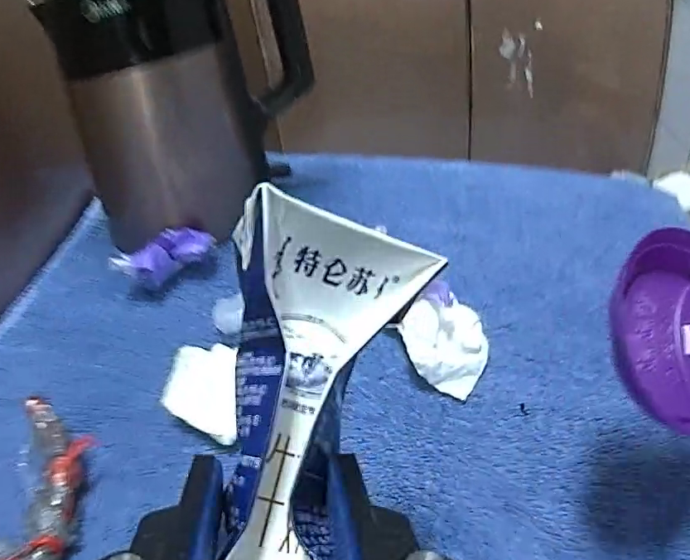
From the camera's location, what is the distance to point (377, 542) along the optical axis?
0.09 meters

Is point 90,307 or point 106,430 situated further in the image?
point 90,307

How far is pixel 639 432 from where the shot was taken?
25.0 centimetres

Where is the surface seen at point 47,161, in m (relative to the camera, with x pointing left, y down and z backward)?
(0.286, -0.124, -0.431)

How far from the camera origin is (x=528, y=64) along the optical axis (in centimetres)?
96.8

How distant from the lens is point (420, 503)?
0.767 ft

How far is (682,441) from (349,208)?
31.4 cm

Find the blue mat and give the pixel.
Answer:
(513, 491)

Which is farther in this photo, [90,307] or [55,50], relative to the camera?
[90,307]

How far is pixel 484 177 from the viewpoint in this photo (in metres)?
0.46

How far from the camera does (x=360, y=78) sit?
1057 mm

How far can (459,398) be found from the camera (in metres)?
0.28

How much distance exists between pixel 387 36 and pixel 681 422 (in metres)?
1.00

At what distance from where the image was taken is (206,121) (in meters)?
0.36

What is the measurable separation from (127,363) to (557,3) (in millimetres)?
1019

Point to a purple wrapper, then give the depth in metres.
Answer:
(172, 254), 0.366 metres

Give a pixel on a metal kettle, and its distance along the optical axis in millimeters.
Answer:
(165, 110), 339 millimeters

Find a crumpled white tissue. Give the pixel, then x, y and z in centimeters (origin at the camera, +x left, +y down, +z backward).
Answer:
[447, 340], at (-6.0, 3.4, -29.0)

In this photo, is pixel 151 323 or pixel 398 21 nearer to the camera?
pixel 151 323

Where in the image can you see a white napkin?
(203, 395)

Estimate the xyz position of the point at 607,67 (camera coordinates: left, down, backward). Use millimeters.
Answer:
(-576, -466, -930)

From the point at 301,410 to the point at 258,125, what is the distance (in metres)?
0.35
